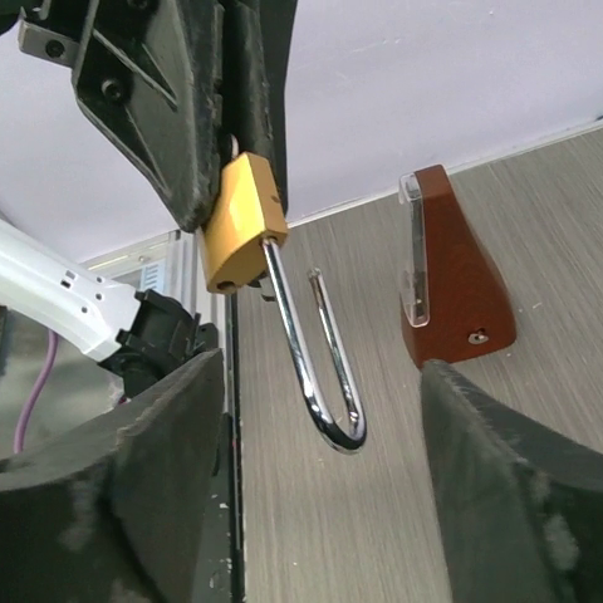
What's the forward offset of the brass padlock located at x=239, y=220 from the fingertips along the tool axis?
approximately 2.1 cm
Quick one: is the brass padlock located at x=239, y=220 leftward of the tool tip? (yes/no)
yes
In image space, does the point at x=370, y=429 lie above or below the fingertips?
below
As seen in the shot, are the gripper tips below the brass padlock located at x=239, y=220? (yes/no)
yes
